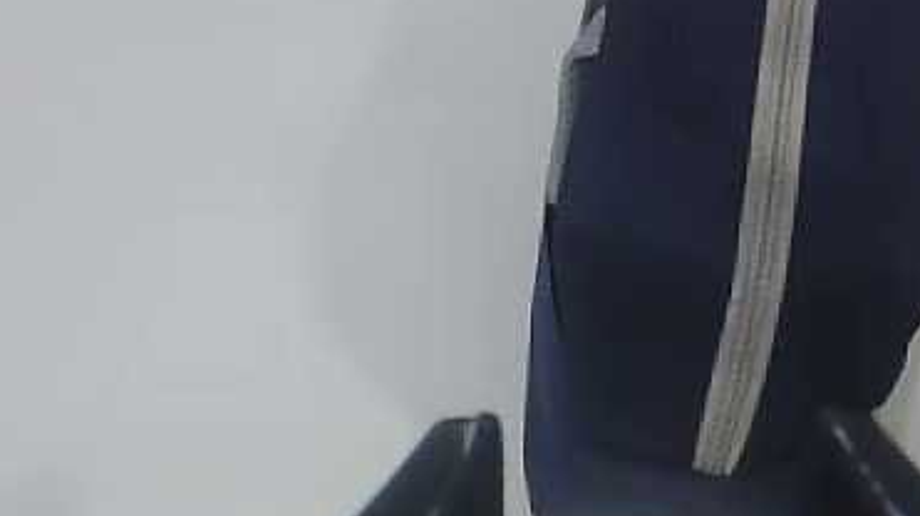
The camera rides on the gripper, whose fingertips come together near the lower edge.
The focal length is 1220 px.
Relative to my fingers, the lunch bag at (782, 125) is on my right.
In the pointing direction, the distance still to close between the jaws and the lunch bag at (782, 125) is 9 inches.
